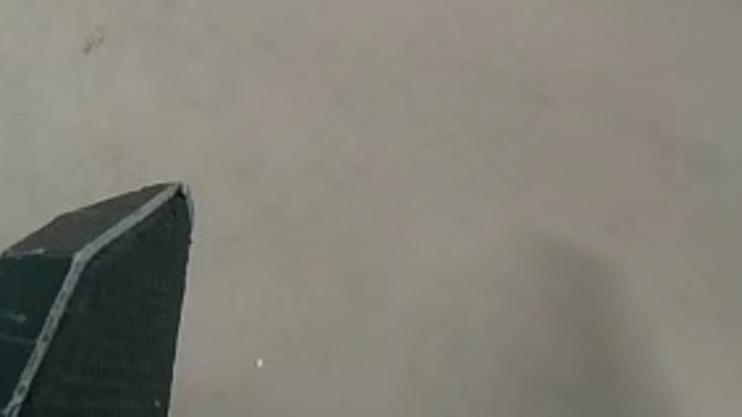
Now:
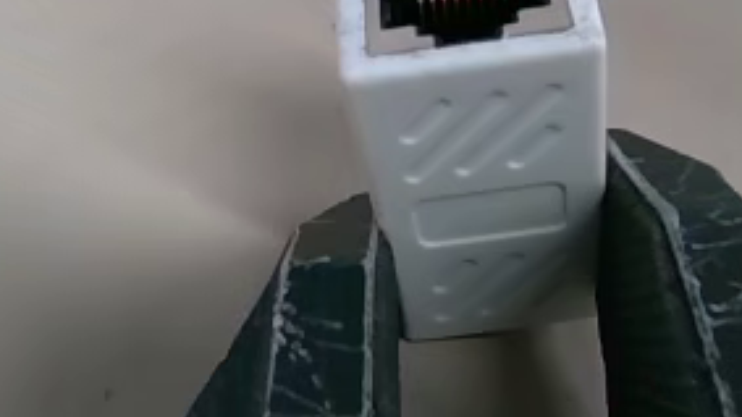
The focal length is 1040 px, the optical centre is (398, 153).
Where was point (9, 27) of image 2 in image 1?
out of view
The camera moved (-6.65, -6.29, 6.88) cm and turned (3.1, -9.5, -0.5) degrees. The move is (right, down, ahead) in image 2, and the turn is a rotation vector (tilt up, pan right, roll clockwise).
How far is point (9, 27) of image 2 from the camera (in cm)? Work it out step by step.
Same point in image 1: out of view, so can't triangulate
Estimated depth ≈ 12.1 cm
